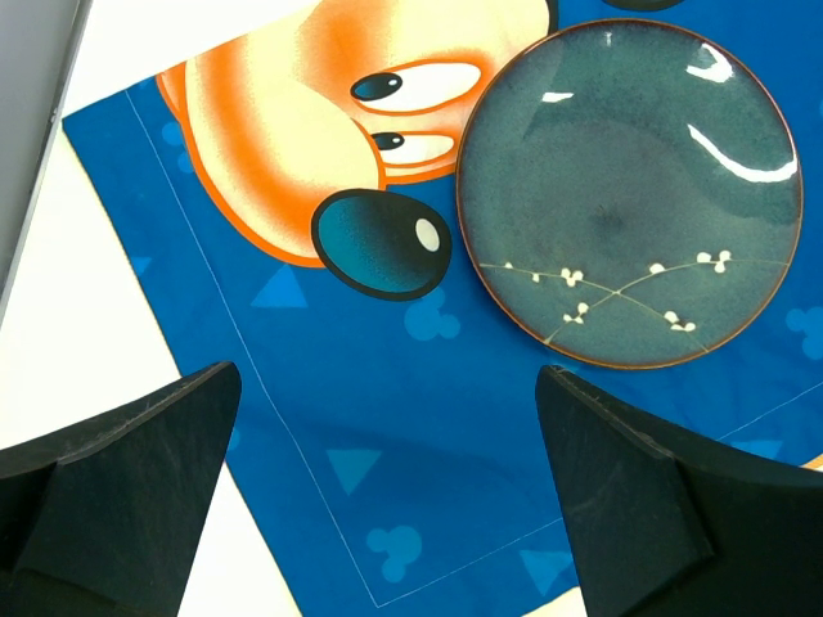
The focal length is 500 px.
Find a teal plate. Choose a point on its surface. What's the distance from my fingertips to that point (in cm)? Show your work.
Where the fingertips would meet: pixel (386, 374), depth ≈ 14.9 cm
Teal plate: pixel (630, 183), depth ≈ 31.9 cm
Ahead = object depth − fingertip depth = 31.9 − 14.9 = 17.0 cm
Right of the fingertips ≈ 14.9 cm
Down from the fingertips ≈ -10.2 cm
Distance = √(ahead² + right² + down²) = √(17.0² + 14.9² + (-10.2)²) = 24.8 cm
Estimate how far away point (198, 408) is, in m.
0.12
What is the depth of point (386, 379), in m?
0.32
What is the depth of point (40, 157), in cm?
35.2
